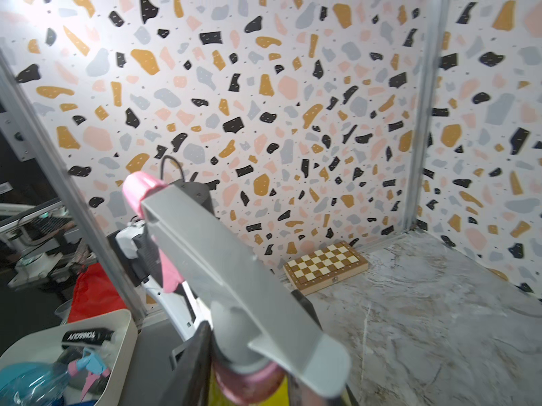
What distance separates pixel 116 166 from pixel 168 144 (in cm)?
14.0

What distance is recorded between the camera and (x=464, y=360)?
1.724 feet

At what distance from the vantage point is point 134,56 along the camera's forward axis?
482mm

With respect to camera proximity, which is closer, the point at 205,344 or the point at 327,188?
the point at 205,344

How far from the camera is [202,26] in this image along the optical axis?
510mm

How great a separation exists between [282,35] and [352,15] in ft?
0.620

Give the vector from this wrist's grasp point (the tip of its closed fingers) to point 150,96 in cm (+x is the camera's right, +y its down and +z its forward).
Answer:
(-28.2, -28.9, 42.5)

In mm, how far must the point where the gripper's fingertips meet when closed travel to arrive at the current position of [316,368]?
37

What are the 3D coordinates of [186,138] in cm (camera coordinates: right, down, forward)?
(-22.6, -16.0, 58.0)

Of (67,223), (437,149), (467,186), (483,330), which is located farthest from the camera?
(437,149)

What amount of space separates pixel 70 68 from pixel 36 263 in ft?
3.152

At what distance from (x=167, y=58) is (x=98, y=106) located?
0.622 feet

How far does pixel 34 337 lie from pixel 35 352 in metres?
0.037

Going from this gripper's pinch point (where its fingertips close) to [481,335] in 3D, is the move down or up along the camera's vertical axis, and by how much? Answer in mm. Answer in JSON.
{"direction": "down", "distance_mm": 227}

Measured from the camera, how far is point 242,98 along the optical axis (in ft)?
1.950

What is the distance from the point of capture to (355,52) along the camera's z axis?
0.640 metres

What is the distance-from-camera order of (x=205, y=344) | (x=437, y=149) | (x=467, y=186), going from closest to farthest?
(x=205, y=344) < (x=467, y=186) < (x=437, y=149)

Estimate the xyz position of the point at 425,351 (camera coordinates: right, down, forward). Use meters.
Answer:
(0.341, 0.308, 0.547)

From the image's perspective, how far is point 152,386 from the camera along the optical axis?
0.529m

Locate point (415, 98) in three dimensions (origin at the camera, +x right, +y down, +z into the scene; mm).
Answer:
(435, -297, 744)

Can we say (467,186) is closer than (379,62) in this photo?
No

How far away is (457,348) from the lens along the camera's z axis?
1.787 feet

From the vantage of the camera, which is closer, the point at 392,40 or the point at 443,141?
the point at 392,40

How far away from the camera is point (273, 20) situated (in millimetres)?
553

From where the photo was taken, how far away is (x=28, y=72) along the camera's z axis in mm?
420

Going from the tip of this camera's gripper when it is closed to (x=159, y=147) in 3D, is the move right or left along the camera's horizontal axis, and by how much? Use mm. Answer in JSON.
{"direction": "left", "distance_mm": 283}

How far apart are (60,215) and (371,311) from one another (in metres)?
0.922
